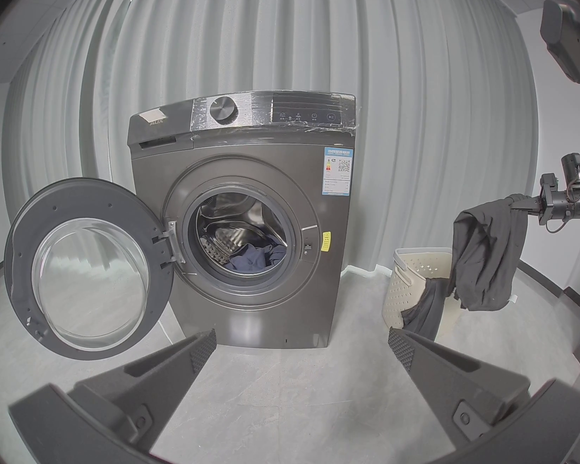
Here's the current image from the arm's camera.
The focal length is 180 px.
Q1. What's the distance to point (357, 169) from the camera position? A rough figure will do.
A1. about 96 centimetres

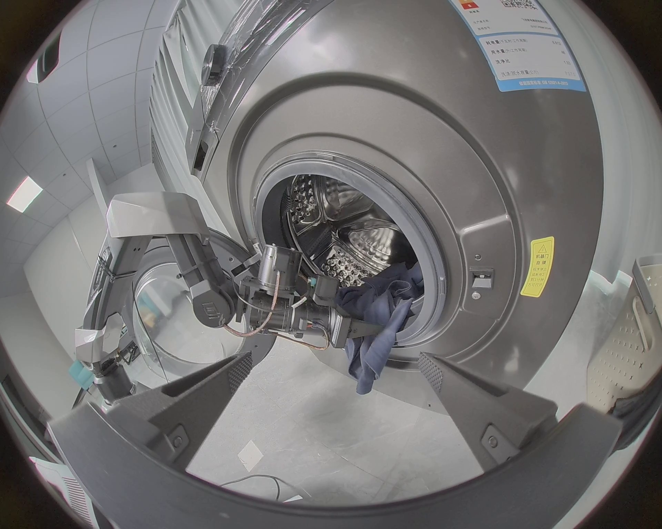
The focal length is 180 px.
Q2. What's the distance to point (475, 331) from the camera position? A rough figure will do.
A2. about 16 centimetres

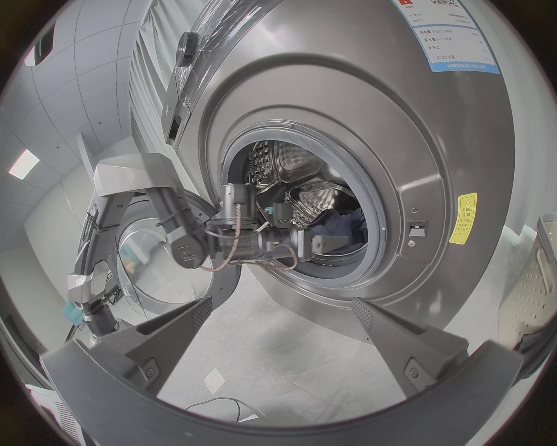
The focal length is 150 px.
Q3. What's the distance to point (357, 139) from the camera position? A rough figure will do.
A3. about 12 centimetres

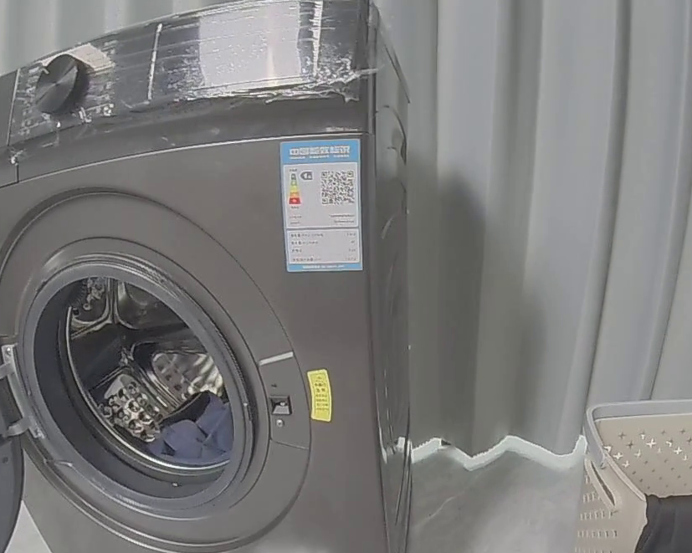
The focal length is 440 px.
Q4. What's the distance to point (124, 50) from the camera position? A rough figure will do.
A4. about 39 centimetres

